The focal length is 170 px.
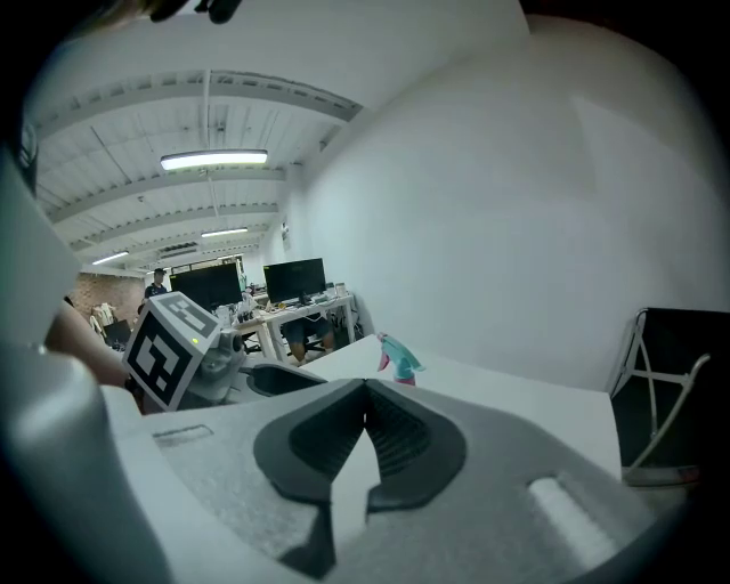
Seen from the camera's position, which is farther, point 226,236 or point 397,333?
point 226,236

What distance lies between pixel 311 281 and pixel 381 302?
2.379ft

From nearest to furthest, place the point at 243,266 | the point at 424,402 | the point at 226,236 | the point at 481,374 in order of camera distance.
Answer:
the point at 424,402 → the point at 481,374 → the point at 226,236 → the point at 243,266

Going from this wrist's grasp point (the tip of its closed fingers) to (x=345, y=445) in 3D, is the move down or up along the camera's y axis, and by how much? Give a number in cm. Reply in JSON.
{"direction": "down", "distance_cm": 3.5}

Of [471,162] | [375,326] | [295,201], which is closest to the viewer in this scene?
[471,162]

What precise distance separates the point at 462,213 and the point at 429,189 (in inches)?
11.32

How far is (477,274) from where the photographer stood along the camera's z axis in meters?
0.940

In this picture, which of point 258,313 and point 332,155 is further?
point 332,155

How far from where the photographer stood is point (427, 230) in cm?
112.5

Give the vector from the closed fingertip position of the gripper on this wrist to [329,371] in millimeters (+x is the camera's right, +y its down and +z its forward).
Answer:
(-111, 200, 398)

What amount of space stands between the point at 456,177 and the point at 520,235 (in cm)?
51.1

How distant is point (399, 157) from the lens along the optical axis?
1.115 metres

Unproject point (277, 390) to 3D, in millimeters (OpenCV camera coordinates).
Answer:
(-111, 125, 183)

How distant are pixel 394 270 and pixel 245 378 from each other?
4.468 feet

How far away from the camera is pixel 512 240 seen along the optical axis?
29.46 inches

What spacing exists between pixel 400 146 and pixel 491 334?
1480 mm

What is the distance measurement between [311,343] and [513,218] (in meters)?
2.200

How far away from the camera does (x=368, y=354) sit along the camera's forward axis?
586 millimetres

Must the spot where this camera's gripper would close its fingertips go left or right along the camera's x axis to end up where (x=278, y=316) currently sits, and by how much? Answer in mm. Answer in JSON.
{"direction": "left", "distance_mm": 716}

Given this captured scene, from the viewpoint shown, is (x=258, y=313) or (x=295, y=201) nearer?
(x=258, y=313)

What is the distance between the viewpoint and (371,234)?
1527mm

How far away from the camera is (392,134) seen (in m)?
1.085

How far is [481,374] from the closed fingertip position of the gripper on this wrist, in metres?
0.452

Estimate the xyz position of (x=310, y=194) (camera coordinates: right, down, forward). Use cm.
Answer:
(-79.0, -136.2, 219.4)

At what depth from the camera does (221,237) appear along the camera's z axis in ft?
11.833

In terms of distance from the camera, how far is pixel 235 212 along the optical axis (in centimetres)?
294.8

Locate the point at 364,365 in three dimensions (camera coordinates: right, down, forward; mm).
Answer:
(-7, 237, 520)
